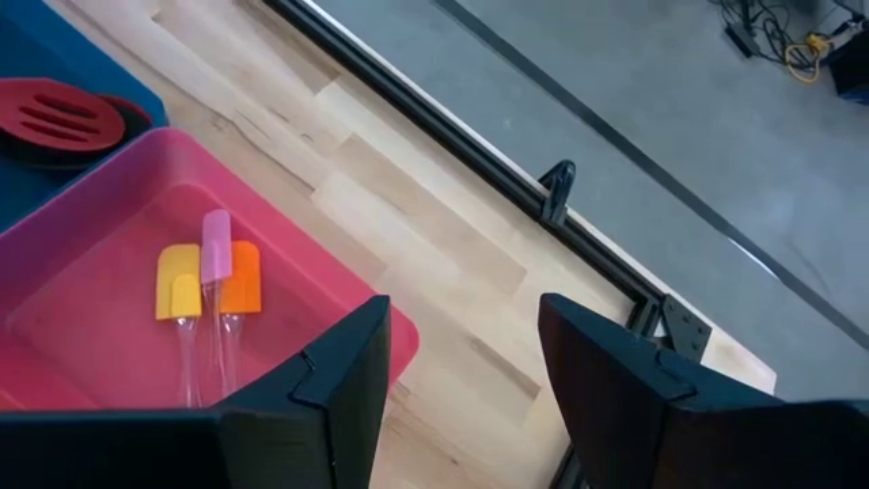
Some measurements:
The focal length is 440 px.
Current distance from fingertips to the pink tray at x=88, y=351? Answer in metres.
0.343

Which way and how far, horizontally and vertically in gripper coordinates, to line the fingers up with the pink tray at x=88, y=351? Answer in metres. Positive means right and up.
[-0.263, -0.133]

